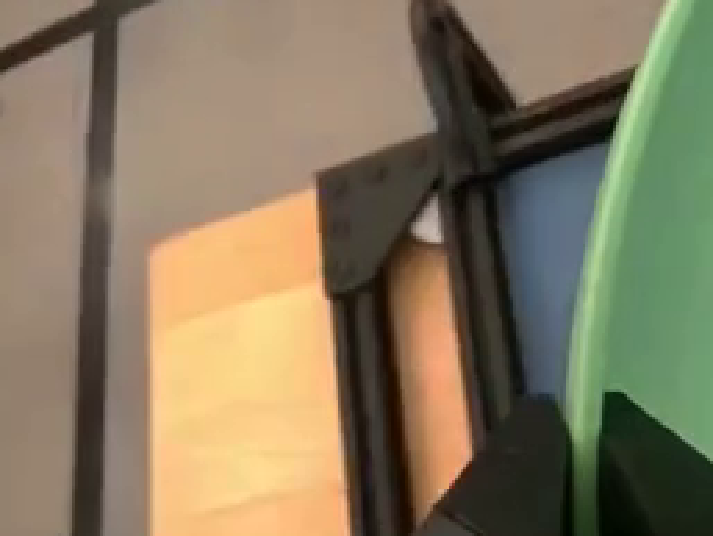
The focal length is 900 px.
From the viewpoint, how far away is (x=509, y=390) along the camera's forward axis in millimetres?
334

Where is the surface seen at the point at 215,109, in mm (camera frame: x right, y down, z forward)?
(-250, -287, 1689)

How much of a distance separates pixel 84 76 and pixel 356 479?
5.571 ft

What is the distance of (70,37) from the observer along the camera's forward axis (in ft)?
6.453

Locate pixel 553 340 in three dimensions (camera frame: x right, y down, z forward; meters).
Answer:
(0.078, 0.029, 0.349)

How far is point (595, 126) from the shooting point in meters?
0.357

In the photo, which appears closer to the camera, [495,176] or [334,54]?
[495,176]

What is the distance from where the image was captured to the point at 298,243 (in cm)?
42.9

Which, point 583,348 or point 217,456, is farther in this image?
point 217,456

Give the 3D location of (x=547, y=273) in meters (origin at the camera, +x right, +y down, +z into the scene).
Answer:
(0.078, 0.002, 0.358)

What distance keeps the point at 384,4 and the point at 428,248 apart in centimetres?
127.9

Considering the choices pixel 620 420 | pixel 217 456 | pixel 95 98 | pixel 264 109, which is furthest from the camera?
pixel 95 98

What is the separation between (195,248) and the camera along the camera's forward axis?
0.466 m

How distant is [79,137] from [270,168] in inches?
18.84

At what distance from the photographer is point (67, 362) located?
1.609 metres

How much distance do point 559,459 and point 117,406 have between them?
1.498m

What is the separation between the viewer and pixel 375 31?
1.570 metres

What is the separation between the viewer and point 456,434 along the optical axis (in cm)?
35.7

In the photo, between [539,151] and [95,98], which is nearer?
[539,151]

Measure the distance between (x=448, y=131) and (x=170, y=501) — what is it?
20.8cm

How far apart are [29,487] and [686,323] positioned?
5.190 ft

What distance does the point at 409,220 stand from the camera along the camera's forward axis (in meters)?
0.382

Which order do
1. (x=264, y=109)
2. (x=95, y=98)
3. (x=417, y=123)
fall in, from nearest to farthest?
(x=417, y=123) < (x=264, y=109) < (x=95, y=98)
